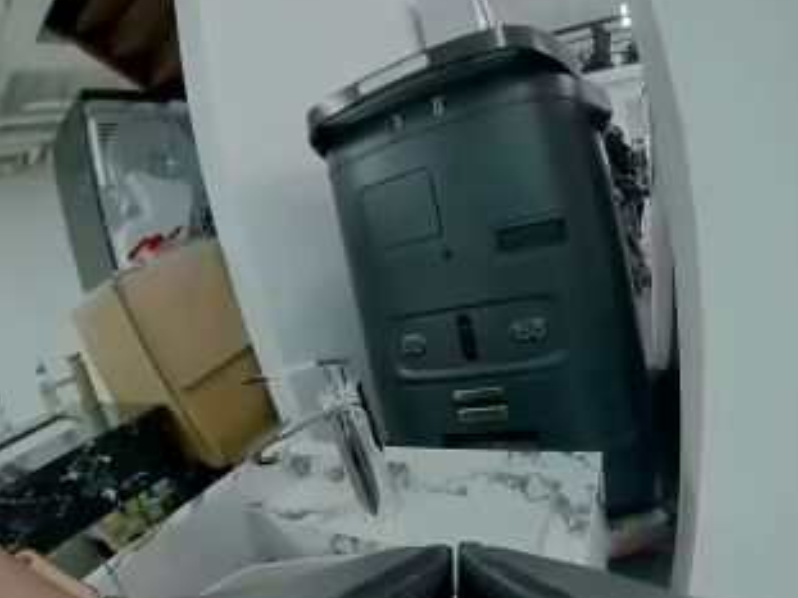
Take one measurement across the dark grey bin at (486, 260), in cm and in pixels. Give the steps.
Actual span ≈ 54.8 cm
Edge pixels: (359, 322), (631, 254)
Span in the image = √((631 - 359)² + (322 - 254)²) = 280 px
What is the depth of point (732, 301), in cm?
25.3
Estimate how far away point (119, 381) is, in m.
0.809
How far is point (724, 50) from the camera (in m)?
0.194
